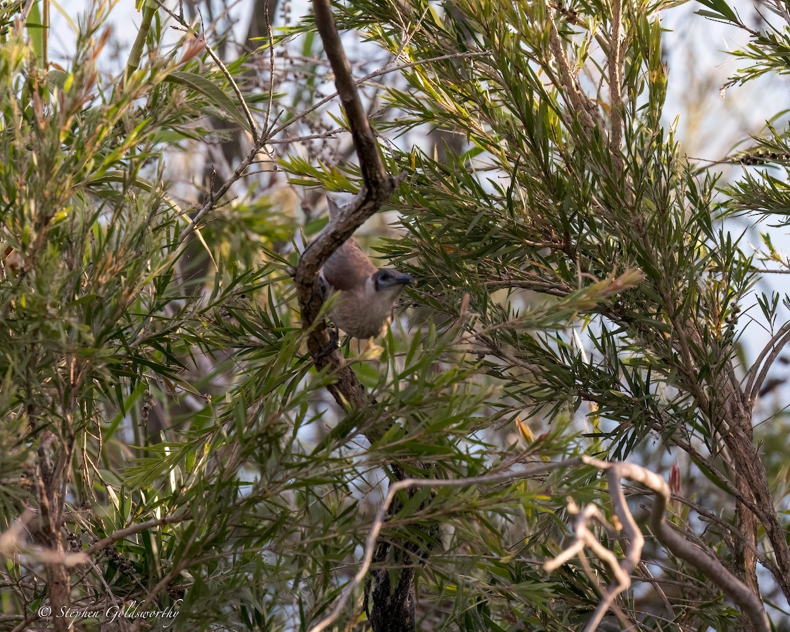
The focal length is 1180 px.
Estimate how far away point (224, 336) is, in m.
1.235
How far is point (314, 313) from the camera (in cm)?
113.8
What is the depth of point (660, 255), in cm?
121.4
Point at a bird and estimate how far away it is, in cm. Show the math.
Position in the image: (359, 289)
Edge pixels: (328, 197), (380, 335)
Size in the image = sqrt((380 - 328)^2 + (335 - 197)^2) = 147 px
True size: about 15.5 cm
Depth = focal length * true size / size in the image = 1180 * 15.5 / 147 = 124.4 cm
